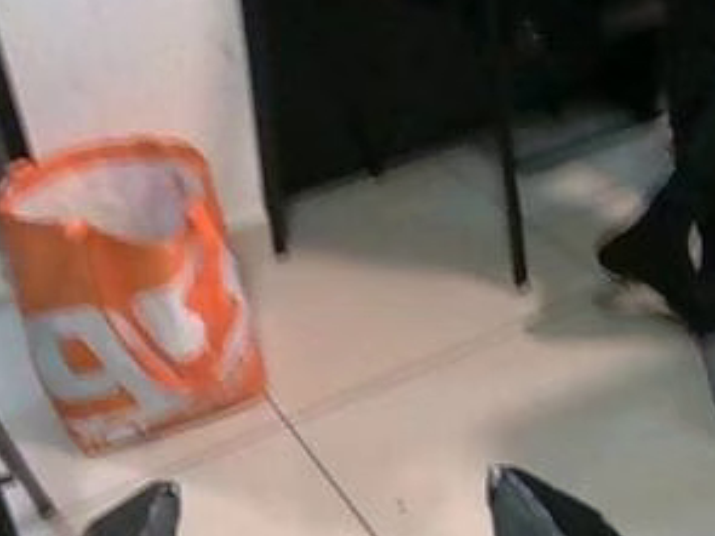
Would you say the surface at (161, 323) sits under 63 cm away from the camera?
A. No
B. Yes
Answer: A.
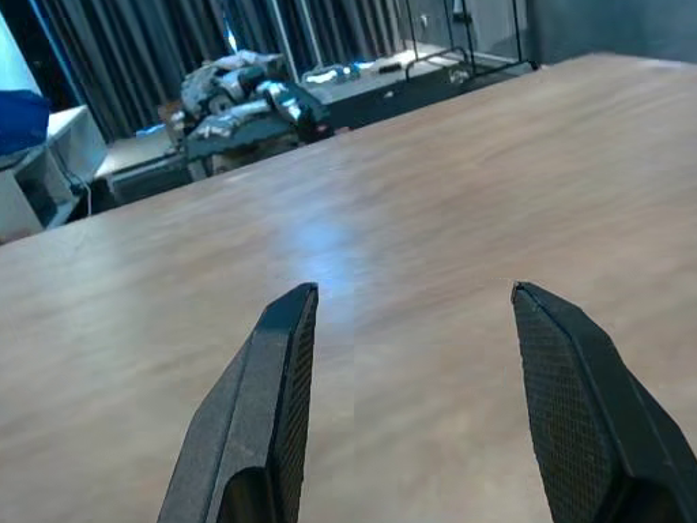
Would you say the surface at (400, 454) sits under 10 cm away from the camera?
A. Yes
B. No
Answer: B.
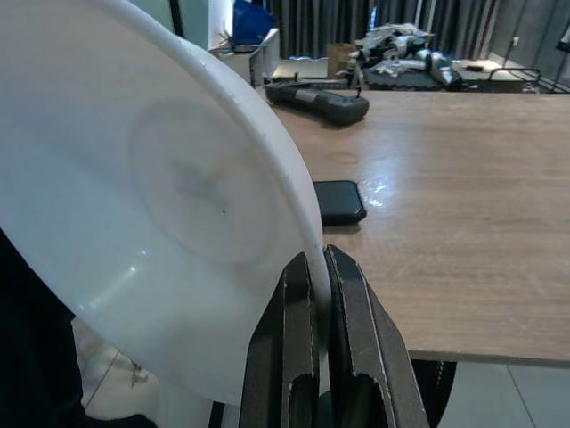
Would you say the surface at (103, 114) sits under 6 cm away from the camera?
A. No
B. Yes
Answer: A.
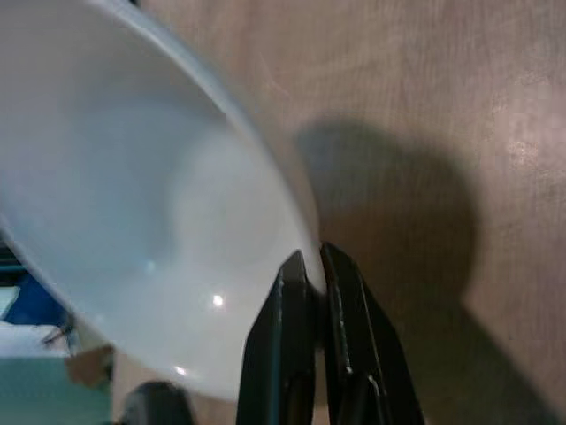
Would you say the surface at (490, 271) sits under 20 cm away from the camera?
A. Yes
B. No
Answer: A.
